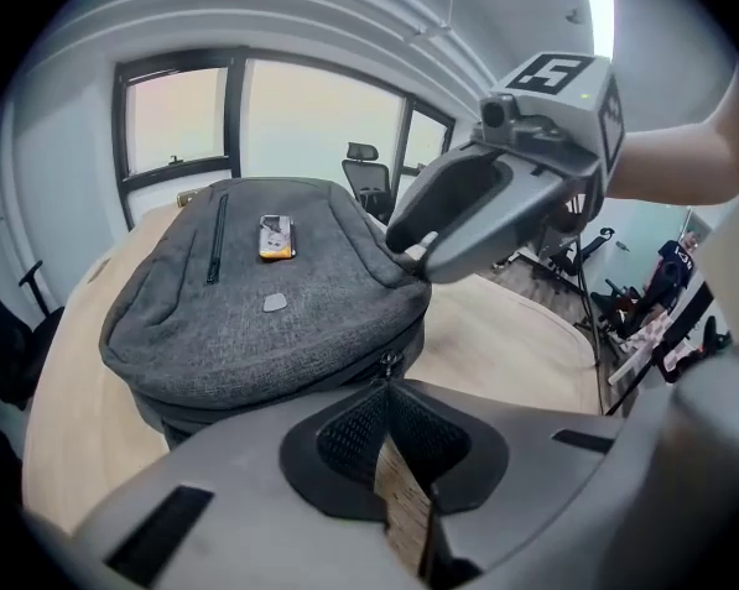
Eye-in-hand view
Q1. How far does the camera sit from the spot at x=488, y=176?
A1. 10.7 cm.

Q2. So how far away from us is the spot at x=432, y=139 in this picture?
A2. 183.8 cm.

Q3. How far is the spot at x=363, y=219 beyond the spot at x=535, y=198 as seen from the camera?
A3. 21.8 cm.

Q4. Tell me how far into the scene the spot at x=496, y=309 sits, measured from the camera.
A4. 23.3 cm.

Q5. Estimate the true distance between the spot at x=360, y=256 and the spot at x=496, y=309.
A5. 20.5 cm.

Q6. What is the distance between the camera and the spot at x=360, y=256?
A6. 22.3 cm.

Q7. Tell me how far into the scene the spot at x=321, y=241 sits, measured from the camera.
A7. 24.0 cm.

